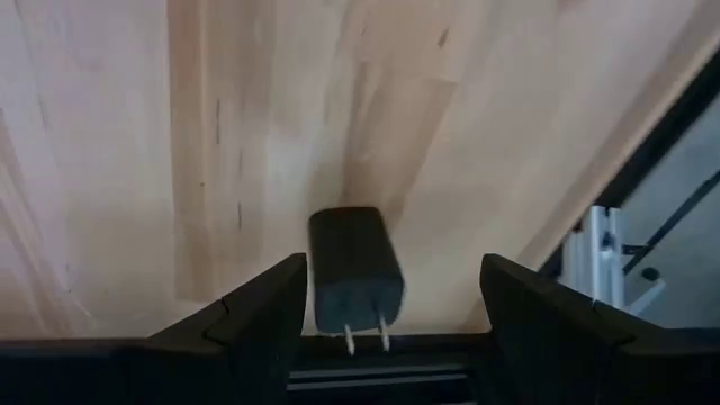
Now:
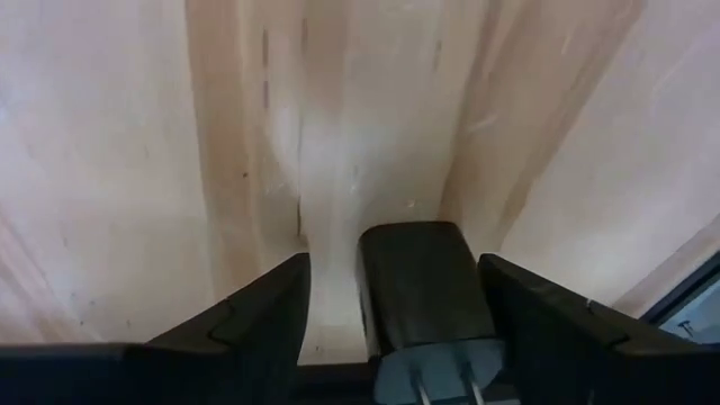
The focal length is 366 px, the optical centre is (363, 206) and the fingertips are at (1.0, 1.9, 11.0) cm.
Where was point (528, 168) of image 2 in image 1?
[402, 184]
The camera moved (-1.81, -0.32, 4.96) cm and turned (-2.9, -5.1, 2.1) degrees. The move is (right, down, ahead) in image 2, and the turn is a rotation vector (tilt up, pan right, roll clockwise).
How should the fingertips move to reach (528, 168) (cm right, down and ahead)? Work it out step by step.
Match in image 1: (402, 184)
Lens distortion: small
With the camera's turn undone = (402, 184) rotated by (2.9, 5.1, -2.1) degrees = (434, 163)
Disparity in x = 434 - 528 = -94 px
Pixels from centre = 434 - 363 = 71 px
Depth = (focal length * move right - pixels from centre * move ahead) / disparity = (366 * (-1.81) - 71 * 4.96) / (-94) = (-662.46 - 352.16) / (-94) = -1014.62 / (-94) = 10.8 cm
Right of the camera = (x - centre x) * depth / focal length = (528 - 363) * 10.8 / 366 = 4.9 cm
Down from the camera = (y - centre y) * depth / focal length = (168 - 206) * 10.8 / 366 = -1.1 cm
From the fingertips = (right, down, depth) - fingertips = (4.9, -1.1, 10.8) - (1.0, 1.9, 11.0) = (3.9, -3.0, -0.2) cm
If I closed now, would that point be between the fingertips? no
